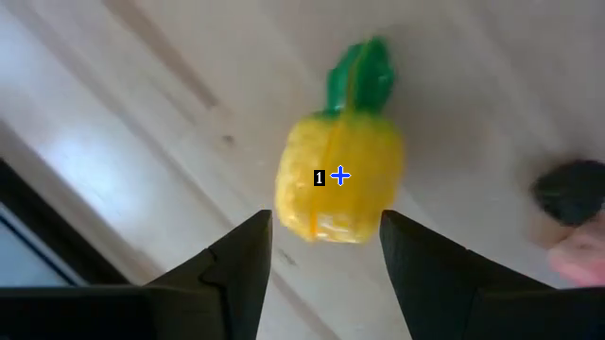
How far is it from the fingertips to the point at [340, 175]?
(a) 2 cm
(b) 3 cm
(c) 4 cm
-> a
